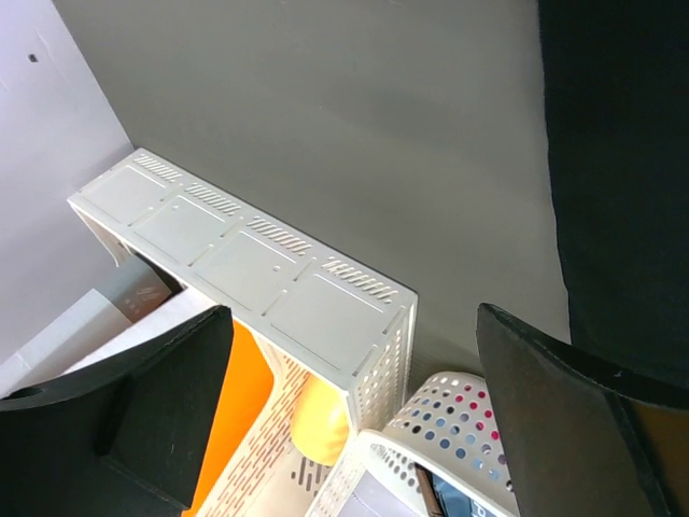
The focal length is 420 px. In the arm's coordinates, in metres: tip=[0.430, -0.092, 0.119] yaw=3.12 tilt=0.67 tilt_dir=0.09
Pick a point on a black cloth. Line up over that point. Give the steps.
Black cloth: pixel (616, 56)
Where the gripper would land: (484, 167)
Gap right in the picture ≈ 0.030 m
Gap up in the picture ≈ 0.063 m
Picture right, in the arm's axes = (cos(yaw), sin(yaw)) = (cos(3.12), sin(3.12)) = (-1.000, 0.022)
Picture up, in the arm's axes = (-sin(yaw), cos(yaw)) = (-0.022, -1.000)
Move = gap right × picture right + gap up × picture up = 0.030 × (-1.000, 0.022) + 0.063 × (-0.022, -1.000) = (-0.031, -0.062) m
New position = tip + move = (0.430, -0.092) + (-0.031, -0.062) = (0.399, -0.154) m
Length of the move = √((-0.031)² + (-0.062)²) = 0.069 m
Lined up already (within 0.02 m)? 0.069 ≥ 0.02, so no
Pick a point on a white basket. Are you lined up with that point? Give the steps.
White basket: pixel (326, 317)
Where the gripper would land: (484, 167)
Gap right in the picture ≈ -0.060 m
Gap up in the picture ≈ -0.132 m
Picture right, in the arm's axes = (cos(yaw), sin(yaw)) = (cos(3.12), sin(3.12)) = (-1.000, 0.022)
Picture up, in the arm's axes = (-sin(yaw), cos(yaw)) = (-0.022, -1.000)
Move = gap right × picture right + gap up × picture up = -0.060 × (-1.000, 0.022) + (-0.132) × (-0.022, -1.000) = (0.063, 0.131) m
New position = tip + move = (0.430, -0.092) + (0.063, 0.131) = (0.493, 0.039) m
Length of the move = √(0.063² + 0.131²) = 0.145 m
Lined up (within 0.02 m)? 0.145 ≥ 0.02, so no
